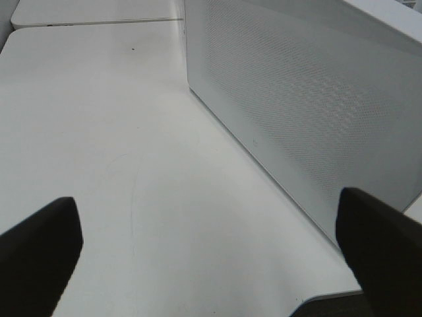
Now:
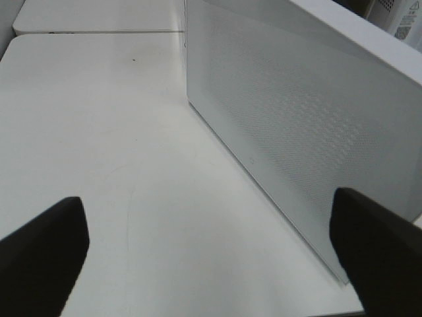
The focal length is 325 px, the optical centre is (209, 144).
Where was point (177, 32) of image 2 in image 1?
[176, 19]
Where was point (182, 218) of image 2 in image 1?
[186, 203]
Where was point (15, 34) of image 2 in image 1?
[13, 28]
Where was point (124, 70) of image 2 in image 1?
[123, 60]
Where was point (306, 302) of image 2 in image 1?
[313, 280]
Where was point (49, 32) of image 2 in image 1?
[47, 25]
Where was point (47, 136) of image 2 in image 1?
[49, 127]
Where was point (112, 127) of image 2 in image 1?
[113, 116]
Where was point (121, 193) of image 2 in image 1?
[124, 180]
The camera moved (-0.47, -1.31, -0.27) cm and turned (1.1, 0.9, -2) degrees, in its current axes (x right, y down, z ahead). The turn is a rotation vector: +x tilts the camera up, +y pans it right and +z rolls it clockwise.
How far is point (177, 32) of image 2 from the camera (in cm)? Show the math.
Match in image 1: (176, 19)
Lens distortion: small
With the camera's turn undone = (176, 19) rotated by (-1.1, -0.9, 2) degrees = (175, 25)
Shift in y = 25 - 32 = -7 px, too small to triangulate
Depth by eye ≈ 71.1 cm
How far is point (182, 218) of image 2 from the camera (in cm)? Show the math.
Match in image 1: (186, 203)
Lens distortion: small
With the camera's turn undone = (186, 203) rotated by (-1.1, -0.9, 2) degrees = (179, 209)
Shift in y = 209 - 218 = -9 px, too small to triangulate
Depth by eye ≈ 41.4 cm
